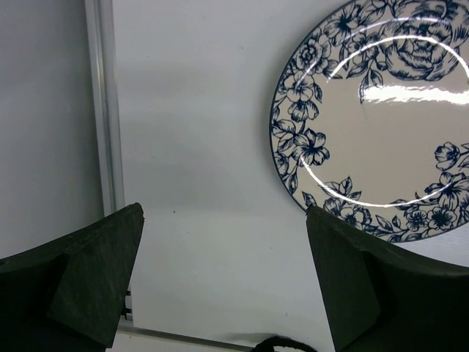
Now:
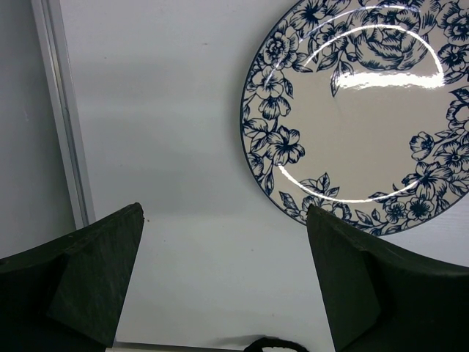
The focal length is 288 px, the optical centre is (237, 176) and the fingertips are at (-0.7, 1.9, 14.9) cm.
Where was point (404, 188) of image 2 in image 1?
[426, 196]
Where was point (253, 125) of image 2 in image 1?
[281, 126]
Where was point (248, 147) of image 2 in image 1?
[276, 147]
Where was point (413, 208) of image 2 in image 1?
[435, 217]
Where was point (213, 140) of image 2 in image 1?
[242, 139]
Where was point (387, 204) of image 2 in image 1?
[408, 212]
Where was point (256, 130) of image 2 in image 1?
[284, 131]
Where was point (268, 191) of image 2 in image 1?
[292, 190]
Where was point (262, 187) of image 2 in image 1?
[286, 186]
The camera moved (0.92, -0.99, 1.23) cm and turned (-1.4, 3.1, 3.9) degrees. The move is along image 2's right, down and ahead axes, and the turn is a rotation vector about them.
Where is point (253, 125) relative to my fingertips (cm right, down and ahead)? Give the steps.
Match in image 1: (281, 126)
Lens distortion: small
With the camera's turn undone = (281, 126) rotated by (1.4, -3.1, -3.9) degrees = (262, 117)
Parallax in x = 262 − 253 = 9 px, too small to triangulate
Estimated depth ≈ 25.1 cm
Right of the camera = (x − centre x) × depth ÷ focal length = (253 − 237) × 25.1 ÷ 288 = 1.4 cm
Down from the camera = (y − centre y) × depth ÷ focal length = (125 − 176) × 25.1 ÷ 288 = -4.4 cm
From the fingertips = (right, down, depth) − fingertips = (1.4, -4.4, 25.1) − (-0.7, 1.9, 14.9) = (2.1, -6.3, 10.2) cm
Between the fingers? no
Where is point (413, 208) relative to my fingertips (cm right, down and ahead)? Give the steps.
Match in image 1: (435, 217)
Lens distortion: small
With the camera's turn undone = (435, 217) rotated by (1.4, -3.1, -3.9) degrees = (414, 196)
Parallax in y = 196 − 208 = -12 px
Pixels from centre = 196 − 176 = 20 px
Depth = (focal length × move down − pixels from centre × move ahead) ÷ parallax = (288 × (-0.99) − 20 × 1.23) ÷ (-12) = (-285.12 − 24.6) ÷ (-12) = -309.72 ÷ (-12) = 25.8 cm
Right of the camera ≈ 16.0 cm
Down from the camera ≈ 2.9 cm
From the fingertips = (right, down, depth) − fingertips = (16.0, 2.9, 25.8) − (-0.7, 1.9, 14.9) = (16.7, 1.0, 10.9) cm
Between the fingers? no
